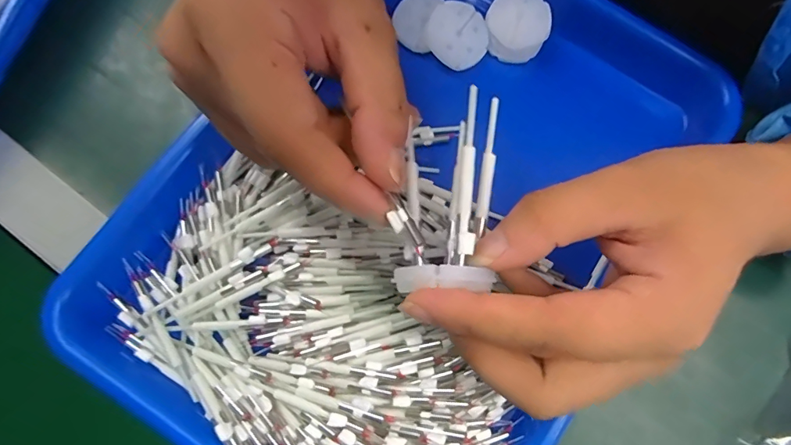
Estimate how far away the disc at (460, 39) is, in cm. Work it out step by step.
Edges: (455, 0), (455, 71)
Physical size ~ 4.3 cm
Apparent size = 71 - 0 = 71 px
Focal length ~ 450 px
Distance from the camera = focal length * physical size / apparent size = 450 * 4.3 / 71 = 27.3 cm
